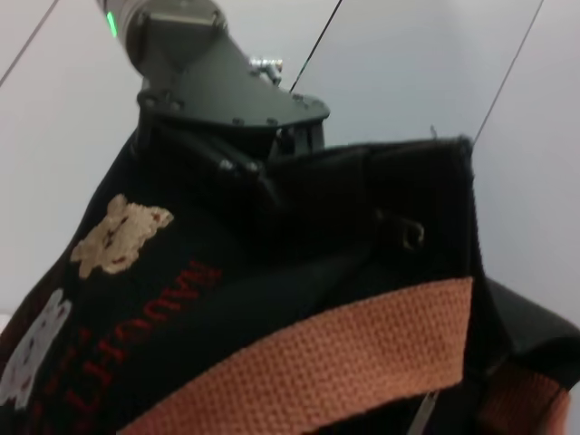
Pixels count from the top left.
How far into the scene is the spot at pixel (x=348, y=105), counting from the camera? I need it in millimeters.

908 mm, roughly.

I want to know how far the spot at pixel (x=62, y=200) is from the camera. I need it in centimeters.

82.3 cm.

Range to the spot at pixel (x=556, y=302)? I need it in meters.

About 0.713 m.

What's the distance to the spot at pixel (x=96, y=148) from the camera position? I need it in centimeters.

The depth is 82.9 cm.

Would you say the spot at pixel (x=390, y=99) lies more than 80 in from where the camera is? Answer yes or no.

No.

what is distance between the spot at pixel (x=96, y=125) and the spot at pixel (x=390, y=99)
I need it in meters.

Estimated: 0.449 m.

